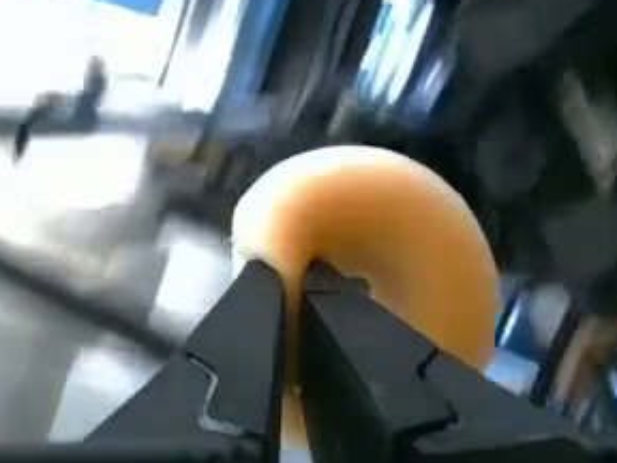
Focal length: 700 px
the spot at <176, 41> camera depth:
326.8 cm
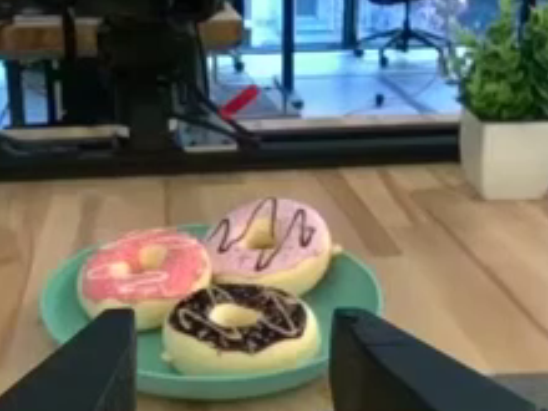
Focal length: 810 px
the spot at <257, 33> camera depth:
451.5 cm
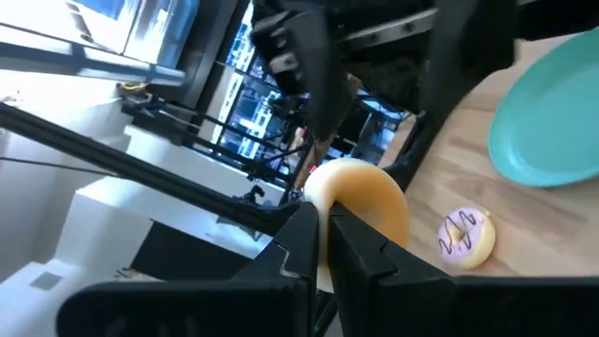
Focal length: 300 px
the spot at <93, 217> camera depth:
316.1 cm
